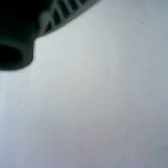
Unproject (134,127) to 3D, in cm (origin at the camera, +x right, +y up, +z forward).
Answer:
(7.5, -6.5, 23.8)

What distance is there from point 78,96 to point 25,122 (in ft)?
0.289

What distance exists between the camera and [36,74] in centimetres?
22.9

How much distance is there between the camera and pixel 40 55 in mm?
227

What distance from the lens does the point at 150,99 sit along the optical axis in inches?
9.28

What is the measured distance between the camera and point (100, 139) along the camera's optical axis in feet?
0.784

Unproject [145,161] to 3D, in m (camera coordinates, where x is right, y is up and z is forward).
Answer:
(0.094, -0.118, 0.244)

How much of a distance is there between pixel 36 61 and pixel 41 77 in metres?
0.024

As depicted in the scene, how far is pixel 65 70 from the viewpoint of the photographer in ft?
0.752

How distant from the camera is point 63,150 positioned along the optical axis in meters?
0.239

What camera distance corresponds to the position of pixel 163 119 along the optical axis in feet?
0.782

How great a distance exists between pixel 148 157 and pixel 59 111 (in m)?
0.151

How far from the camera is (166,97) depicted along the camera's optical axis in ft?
0.773

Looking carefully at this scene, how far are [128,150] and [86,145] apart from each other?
6.3 centimetres

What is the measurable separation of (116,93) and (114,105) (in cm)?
1.8

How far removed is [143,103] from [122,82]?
0.045 metres

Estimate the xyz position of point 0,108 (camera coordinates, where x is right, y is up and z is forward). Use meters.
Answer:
(-0.124, -0.036, 0.232)

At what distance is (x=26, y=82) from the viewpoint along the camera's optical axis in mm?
230
